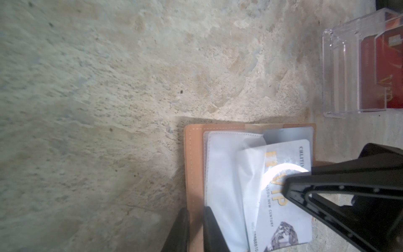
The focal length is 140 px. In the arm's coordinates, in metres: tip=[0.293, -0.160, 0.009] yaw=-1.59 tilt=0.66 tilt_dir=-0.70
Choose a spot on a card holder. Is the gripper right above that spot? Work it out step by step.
Card holder: at (194, 163)
Where the gripper would land: (192, 212)
Gap right in the image ≈ 0.001 m
Gap up in the image ≈ 0.031 m
Image right, in the arm's axes = (cos(yaw), sin(yaw)) = (cos(-1.59), sin(-1.59)) = (-0.019, -1.000)
Image up, in the arm's axes = (-sin(yaw), cos(yaw)) = (1.000, -0.019)
Move = gap right × image right + gap up × image up = 0.001 × (-0.019, -1.000) + 0.031 × (1.000, -0.019) = (0.031, -0.002) m
Target = tip + move = (0.293, -0.160) + (0.031, -0.002) = (0.324, -0.162) m
Length of the move = √(0.031² + (-0.002)²) = 0.031 m
Lined up (within 0.02 m)? 0.031 ≥ 0.02, so no
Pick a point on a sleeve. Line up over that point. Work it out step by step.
Sleeve: at (225, 174)
Where the gripper would land: (192, 212)
Gap right in the image ≈ 0.026 m
Gap up in the image ≈ 0.021 m
Image right, in the arm's axes = (cos(yaw), sin(yaw)) = (cos(-1.59), sin(-1.59)) = (-0.019, -1.000)
Image up, in the arm's axes = (-sin(yaw), cos(yaw)) = (1.000, -0.019)
Move = gap right × image right + gap up × image up = 0.026 × (-0.019, -1.000) + 0.021 × (1.000, -0.019) = (0.021, -0.026) m
Target = tip + move = (0.293, -0.160) + (0.021, -0.026) = (0.314, -0.186) m
Length of the move = √(0.021² + (-0.026)²) = 0.033 m
Lined up already (within 0.02 m)? 0.033 ≥ 0.02, so no
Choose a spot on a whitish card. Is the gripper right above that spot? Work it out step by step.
Whitish card: at (283, 218)
Where the gripper would land: (192, 212)
Gap right in the image ≈ 0.085 m
Gap up in the image ≈ -0.019 m
Image right, in the arm's axes = (cos(yaw), sin(yaw)) = (cos(-1.59), sin(-1.59)) = (-0.019, -1.000)
Image up, in the arm's axes = (-sin(yaw), cos(yaw)) = (1.000, -0.019)
Move = gap right × image right + gap up × image up = 0.085 × (-0.019, -1.000) + (-0.019) × (1.000, -0.019) = (-0.021, -0.085) m
Target = tip + move = (0.293, -0.160) + (-0.021, -0.085) = (0.272, -0.245) m
Length of the move = √((-0.021)² + (-0.085)²) = 0.088 m
Lined up (within 0.02 m)? 0.088 ≥ 0.02, so no
